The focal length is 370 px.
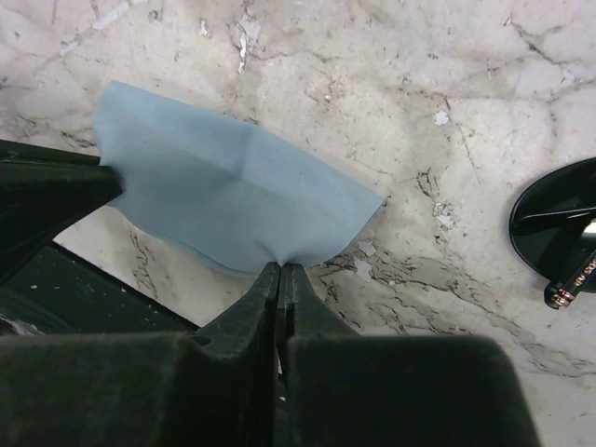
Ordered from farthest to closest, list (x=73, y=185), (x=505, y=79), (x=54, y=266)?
1. (x=54, y=266)
2. (x=505, y=79)
3. (x=73, y=185)

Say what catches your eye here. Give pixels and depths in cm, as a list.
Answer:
- cloth (214, 191): 15.1 cm

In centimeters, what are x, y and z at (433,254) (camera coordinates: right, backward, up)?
(6.2, -17.0, -1.4)

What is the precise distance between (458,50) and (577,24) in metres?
0.04

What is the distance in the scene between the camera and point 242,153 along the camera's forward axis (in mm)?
148

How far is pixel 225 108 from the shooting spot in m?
0.19

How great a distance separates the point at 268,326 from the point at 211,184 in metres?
0.08

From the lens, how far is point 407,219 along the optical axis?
0.561ft

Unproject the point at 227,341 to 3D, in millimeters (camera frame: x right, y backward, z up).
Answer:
(-14, -74, -23)

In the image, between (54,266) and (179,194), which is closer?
(179,194)

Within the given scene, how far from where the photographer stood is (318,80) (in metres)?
0.17

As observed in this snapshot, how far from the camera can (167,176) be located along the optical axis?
0.15 metres

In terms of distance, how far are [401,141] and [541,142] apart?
57 mm

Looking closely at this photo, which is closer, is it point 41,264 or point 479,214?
point 479,214

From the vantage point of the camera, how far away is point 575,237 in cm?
14.6

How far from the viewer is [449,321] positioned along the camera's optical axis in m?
0.17

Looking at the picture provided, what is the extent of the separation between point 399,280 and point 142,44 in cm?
18.3

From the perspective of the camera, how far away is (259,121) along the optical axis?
0.603ft
